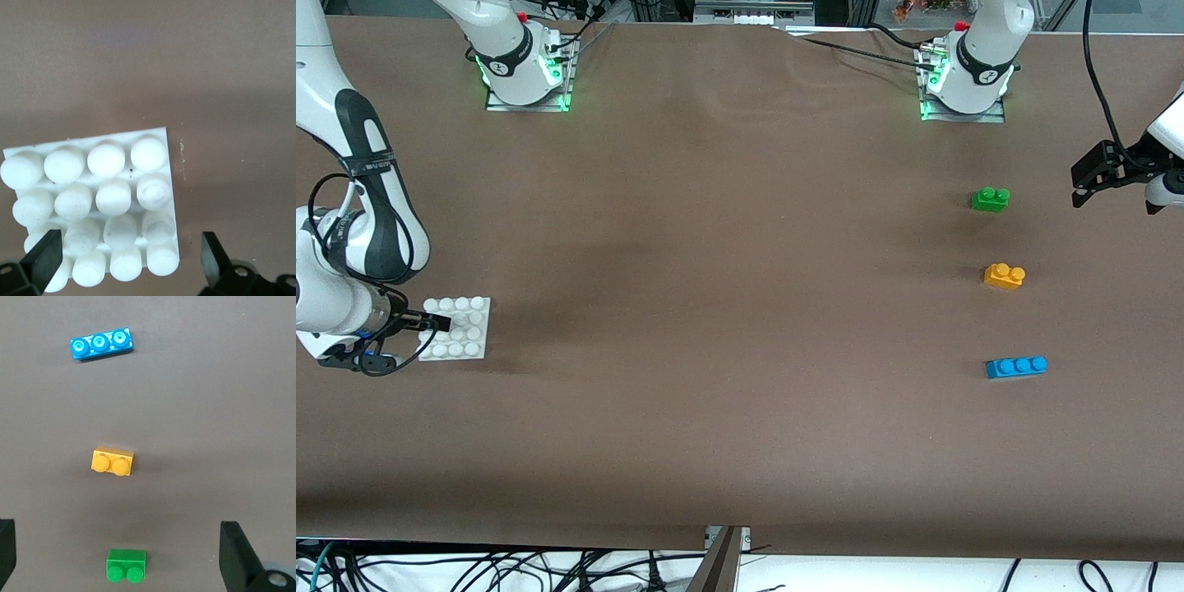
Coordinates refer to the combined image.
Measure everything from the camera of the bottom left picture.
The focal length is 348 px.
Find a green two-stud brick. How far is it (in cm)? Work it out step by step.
Pixel: (127, 567)
Endpoints: (106, 565), (146, 567)
Size in pixels = √((146 - 106)² + (567 - 565)²) = 40 px
True size ≈ 6.3 cm
Depth = focal length × true size / size in pixels = 348 × 6.3 / 40 = 54.8 cm
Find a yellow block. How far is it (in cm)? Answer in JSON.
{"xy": [113, 461], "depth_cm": 54.3}
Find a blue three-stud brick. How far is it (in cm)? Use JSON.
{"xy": [102, 343], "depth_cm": 53.4}
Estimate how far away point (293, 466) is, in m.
0.579
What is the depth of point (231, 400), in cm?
57.6
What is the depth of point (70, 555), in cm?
59.9
